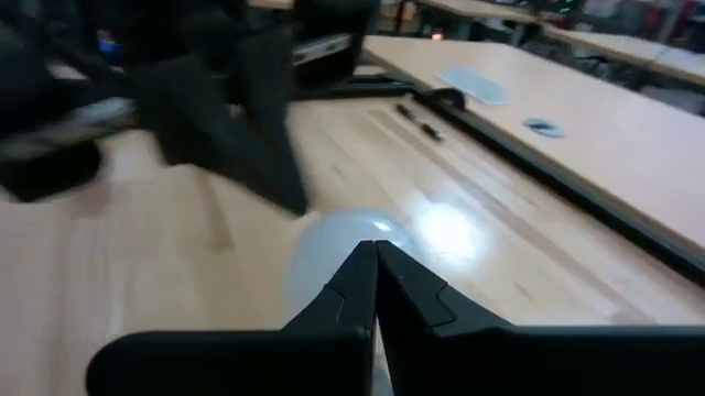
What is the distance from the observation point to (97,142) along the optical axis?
163mm

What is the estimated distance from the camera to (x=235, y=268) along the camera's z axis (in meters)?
0.300

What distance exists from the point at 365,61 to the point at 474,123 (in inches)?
17.54

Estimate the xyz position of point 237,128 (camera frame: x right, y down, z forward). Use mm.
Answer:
(-46, -27, 145)

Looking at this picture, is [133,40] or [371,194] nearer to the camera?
[133,40]

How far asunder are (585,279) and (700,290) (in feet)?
0.423

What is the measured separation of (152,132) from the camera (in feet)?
0.502

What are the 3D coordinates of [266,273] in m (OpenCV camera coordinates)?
(-0.072, 0.065, 0.301)

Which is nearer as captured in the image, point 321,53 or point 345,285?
point 345,285

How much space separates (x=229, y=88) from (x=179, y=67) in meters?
0.033

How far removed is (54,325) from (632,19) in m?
6.320

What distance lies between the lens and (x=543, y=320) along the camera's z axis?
11.98 inches

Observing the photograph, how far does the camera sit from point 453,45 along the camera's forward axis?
1.199 m

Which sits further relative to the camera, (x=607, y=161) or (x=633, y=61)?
(x=633, y=61)

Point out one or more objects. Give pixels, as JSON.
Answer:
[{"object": "white bulb", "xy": [344, 255]}]

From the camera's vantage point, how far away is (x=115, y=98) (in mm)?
151

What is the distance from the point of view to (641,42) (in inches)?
75.45

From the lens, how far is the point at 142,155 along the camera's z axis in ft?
1.350
